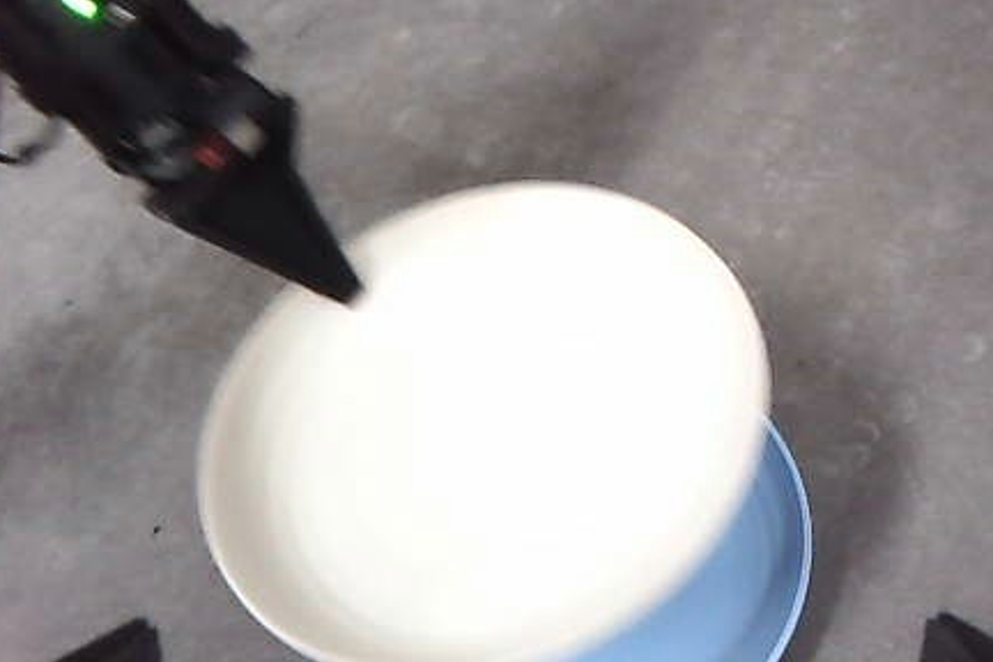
**To push the blue plate at (x=709, y=656) off the farther of the photo's left and right edges, which side of it do I poke, left or right? Answer in JSON.**
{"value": "right"}

**If the blue plate at (x=709, y=656) were pushed to the right in the image, would it end up nearer the photo's centre? Answer in JSON.**
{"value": "no"}

